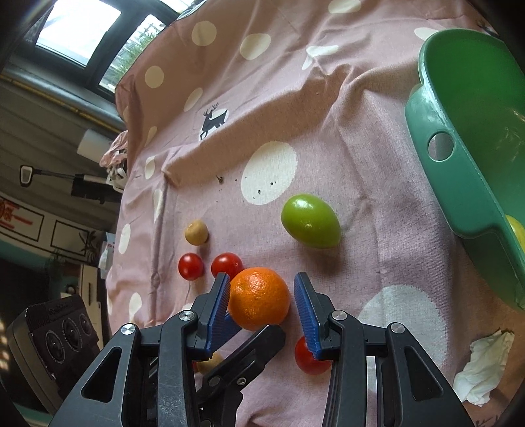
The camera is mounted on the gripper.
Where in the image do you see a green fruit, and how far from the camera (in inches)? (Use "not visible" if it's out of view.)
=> (310, 221), 5 inches
